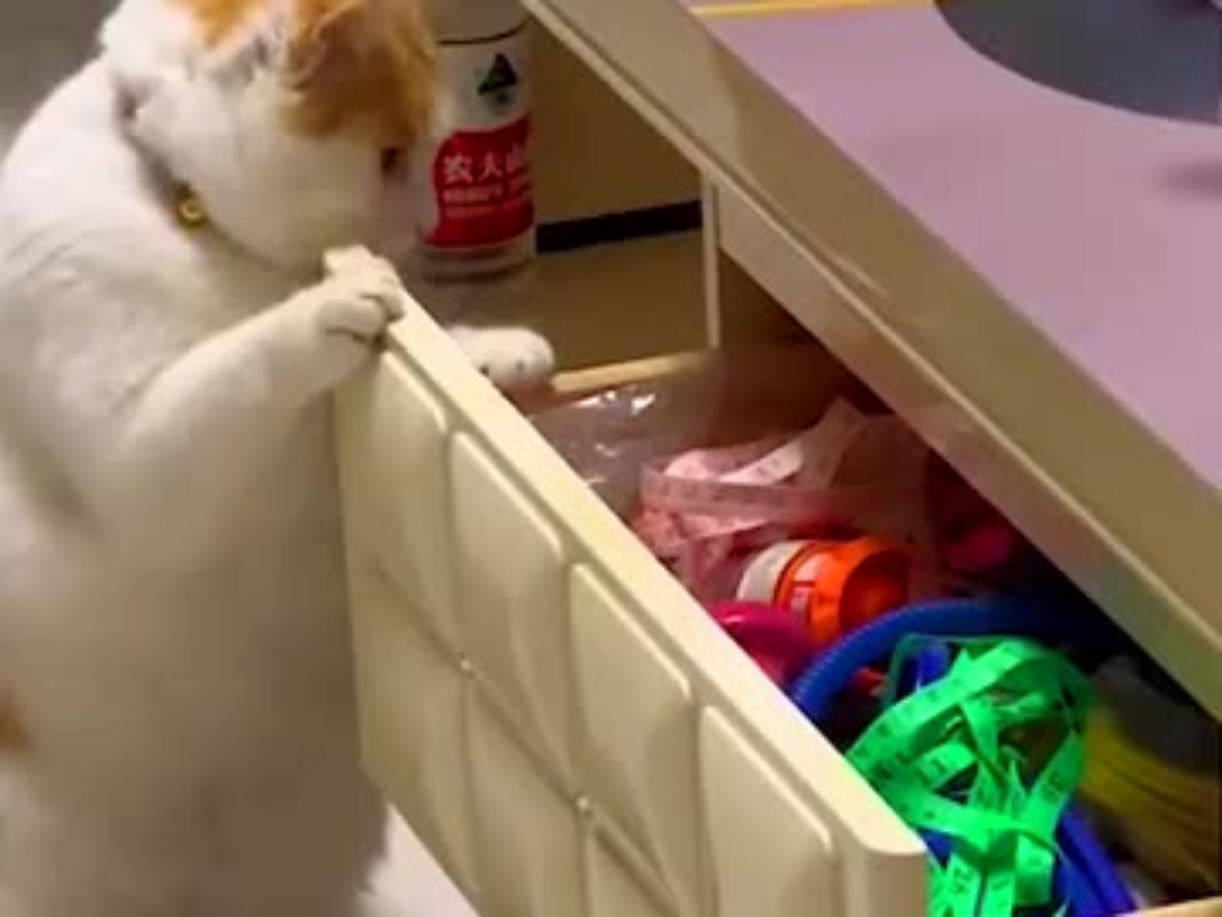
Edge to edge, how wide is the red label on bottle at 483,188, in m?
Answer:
0.060
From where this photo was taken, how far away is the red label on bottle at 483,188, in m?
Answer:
2.859
